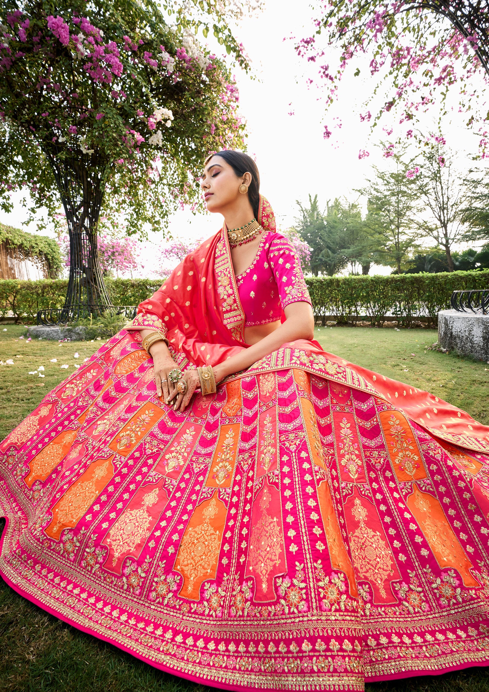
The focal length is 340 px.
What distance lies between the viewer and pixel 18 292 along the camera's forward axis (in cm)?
1172

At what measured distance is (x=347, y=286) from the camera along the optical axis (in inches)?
480

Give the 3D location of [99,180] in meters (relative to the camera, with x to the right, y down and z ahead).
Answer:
(-3.35, -3.82, 7.91)

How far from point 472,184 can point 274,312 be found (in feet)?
98.4

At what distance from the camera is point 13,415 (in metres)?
2.87

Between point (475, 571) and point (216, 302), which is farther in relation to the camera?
point (216, 302)

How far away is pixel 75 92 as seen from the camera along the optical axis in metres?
6.39

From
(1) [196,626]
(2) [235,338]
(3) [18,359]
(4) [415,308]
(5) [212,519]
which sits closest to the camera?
(1) [196,626]

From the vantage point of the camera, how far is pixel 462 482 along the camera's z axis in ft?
4.18

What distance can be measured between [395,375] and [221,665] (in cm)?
419

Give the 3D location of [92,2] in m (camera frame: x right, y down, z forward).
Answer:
(-2.42, -5.49, 5.47)

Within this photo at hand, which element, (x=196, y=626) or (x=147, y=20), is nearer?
(x=196, y=626)

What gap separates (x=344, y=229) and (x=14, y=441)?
42.7 metres

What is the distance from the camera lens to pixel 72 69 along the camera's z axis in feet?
19.7

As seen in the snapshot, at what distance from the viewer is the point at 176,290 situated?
213 centimetres

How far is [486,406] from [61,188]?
8768 mm

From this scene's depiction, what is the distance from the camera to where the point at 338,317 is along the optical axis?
40.8 feet

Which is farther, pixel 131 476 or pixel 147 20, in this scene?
pixel 147 20

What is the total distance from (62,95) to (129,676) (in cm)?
837

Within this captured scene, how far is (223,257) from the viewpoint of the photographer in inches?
81.0

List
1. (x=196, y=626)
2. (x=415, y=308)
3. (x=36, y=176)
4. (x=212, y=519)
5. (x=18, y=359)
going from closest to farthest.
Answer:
(x=196, y=626) → (x=212, y=519) → (x=18, y=359) → (x=36, y=176) → (x=415, y=308)

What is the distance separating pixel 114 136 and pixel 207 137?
214 centimetres

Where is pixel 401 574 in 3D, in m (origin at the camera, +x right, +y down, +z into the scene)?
(0.51, 0.74, 1.11)
